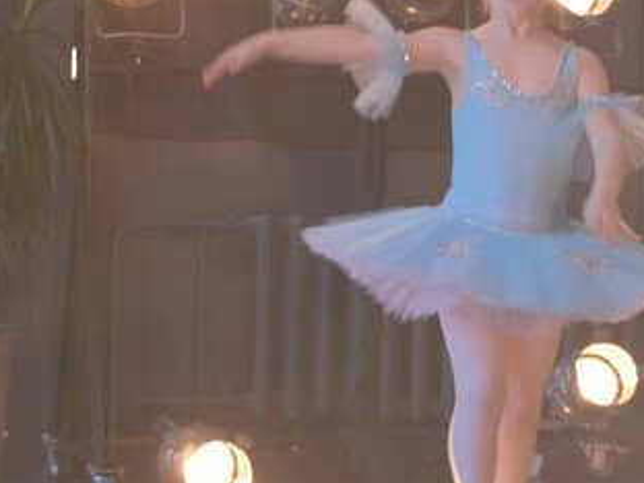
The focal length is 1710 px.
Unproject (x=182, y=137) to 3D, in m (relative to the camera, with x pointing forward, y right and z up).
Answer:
(4.86, -0.39, 0.29)

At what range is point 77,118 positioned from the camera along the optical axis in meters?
4.29

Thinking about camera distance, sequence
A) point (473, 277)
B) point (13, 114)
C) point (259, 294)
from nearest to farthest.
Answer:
point (473, 277) < point (13, 114) < point (259, 294)

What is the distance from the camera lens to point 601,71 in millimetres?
2653

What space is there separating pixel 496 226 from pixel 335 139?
2428 mm

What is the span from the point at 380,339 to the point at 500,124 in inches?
84.5

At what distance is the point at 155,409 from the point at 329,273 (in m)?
0.60

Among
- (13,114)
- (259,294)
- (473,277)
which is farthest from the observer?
(259,294)

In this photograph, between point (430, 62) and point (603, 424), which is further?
point (603, 424)

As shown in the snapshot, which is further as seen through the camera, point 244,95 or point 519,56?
point 244,95

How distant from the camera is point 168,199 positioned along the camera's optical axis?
4.87m

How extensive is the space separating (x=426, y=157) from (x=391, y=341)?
0.63 m

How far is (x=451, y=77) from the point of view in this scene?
2.68 m

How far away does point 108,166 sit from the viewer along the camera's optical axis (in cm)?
484

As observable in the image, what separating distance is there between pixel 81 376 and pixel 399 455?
96 centimetres

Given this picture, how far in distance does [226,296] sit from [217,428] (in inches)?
29.2

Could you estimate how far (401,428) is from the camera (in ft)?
15.3

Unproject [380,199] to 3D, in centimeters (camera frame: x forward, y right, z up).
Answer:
(484, 17, 12)

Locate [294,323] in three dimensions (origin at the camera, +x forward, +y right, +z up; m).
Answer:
(4.62, -0.07, -0.22)

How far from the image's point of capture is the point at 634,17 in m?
5.06

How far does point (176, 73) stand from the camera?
15.8 ft

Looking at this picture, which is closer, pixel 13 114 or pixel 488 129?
pixel 488 129

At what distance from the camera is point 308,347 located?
480 cm
